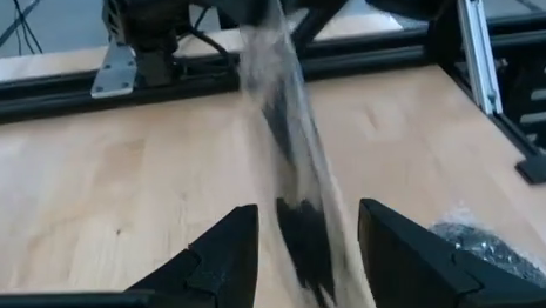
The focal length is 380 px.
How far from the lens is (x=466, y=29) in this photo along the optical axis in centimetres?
43.2

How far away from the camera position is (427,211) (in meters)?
0.33

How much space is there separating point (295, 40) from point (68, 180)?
29.5cm

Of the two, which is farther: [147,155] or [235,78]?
[235,78]

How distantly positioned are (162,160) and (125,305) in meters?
0.37

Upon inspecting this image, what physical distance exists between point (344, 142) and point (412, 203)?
0.10 meters

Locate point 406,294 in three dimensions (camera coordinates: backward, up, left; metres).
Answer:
(-0.077, -0.028, -0.027)

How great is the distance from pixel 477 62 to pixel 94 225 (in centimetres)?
43.1

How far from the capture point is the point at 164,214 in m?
0.34

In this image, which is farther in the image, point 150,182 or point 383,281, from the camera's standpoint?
point 150,182

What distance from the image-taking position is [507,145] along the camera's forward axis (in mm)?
379

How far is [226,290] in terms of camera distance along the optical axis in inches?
2.62

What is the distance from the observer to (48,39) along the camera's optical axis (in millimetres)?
2500

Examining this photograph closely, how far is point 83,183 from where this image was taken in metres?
0.38

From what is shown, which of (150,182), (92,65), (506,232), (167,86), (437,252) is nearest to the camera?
(437,252)

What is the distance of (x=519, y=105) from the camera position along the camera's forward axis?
531 mm

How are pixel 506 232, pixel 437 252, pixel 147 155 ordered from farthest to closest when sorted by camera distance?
pixel 147 155 > pixel 506 232 > pixel 437 252

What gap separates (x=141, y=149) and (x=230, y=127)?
0.10 m

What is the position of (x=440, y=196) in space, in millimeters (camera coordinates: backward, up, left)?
(-337, -38, -148)

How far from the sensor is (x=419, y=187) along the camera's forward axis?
13.63 inches

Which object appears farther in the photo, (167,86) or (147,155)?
(167,86)

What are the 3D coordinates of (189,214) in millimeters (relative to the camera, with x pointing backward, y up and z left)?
(-339, -54, 74)

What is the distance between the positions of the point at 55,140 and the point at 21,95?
112mm
